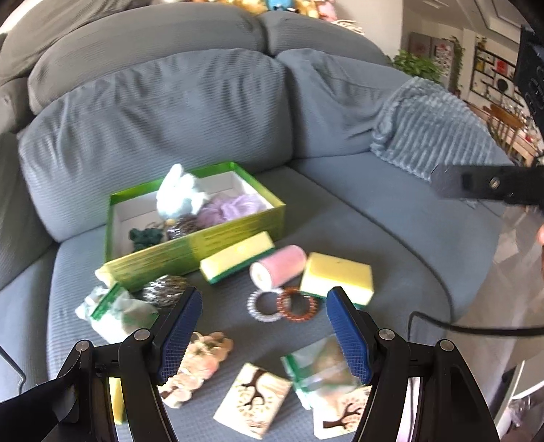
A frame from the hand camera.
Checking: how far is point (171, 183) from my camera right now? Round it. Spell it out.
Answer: thirty-eight centimetres
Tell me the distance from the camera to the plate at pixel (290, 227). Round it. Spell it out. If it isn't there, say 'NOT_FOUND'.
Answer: NOT_FOUND
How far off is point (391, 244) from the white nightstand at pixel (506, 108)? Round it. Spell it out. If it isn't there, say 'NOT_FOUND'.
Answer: NOT_FOUND
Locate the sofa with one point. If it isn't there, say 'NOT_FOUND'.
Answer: (180, 103)
